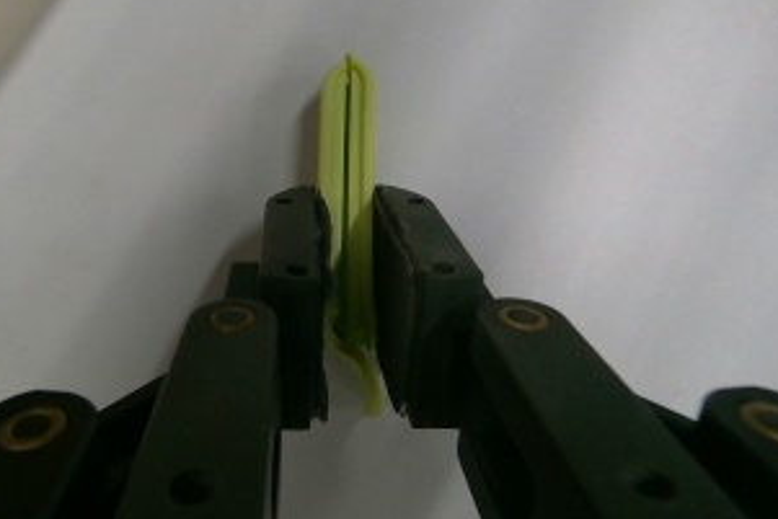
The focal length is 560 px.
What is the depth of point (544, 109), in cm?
11.7
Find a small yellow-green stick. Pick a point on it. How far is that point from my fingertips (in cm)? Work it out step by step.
Where the fingertips would meet: pixel (357, 245), depth ≈ 11.2 cm
Small yellow-green stick: pixel (347, 130), depth ≈ 9.8 cm
Forward = object depth − fingertip depth = 9.8 − 11.2 = -1.4 cm
Right of the fingertips ≈ -0.3 cm
Down from the fingertips ≈ -2.0 cm
Total distance = √(forward² + right² + down²) = √((-1.4)² + (-0.3)² + (-2.0)²) = 2.5 cm
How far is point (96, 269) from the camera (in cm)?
11.7
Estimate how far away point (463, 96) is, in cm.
11.9
